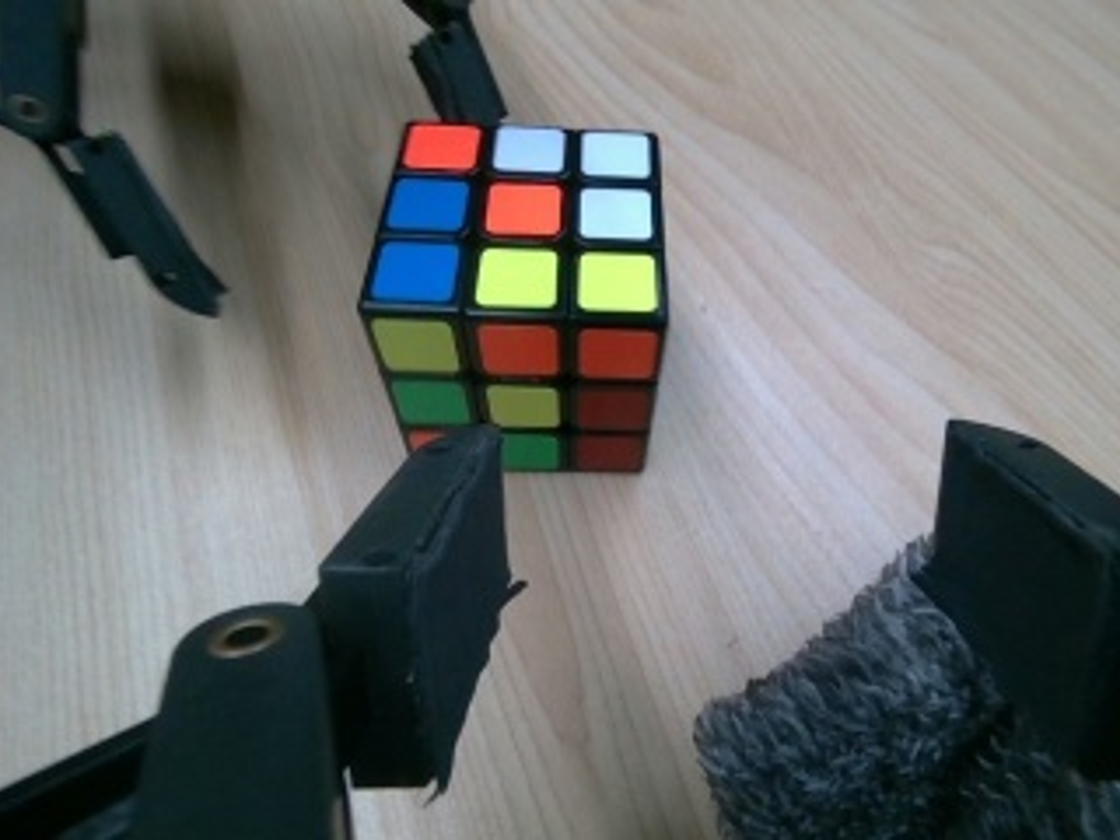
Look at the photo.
will need to grip the cube at (519,299), how wide is it
(Unit: inches) No need to be exact. Digits only. 2
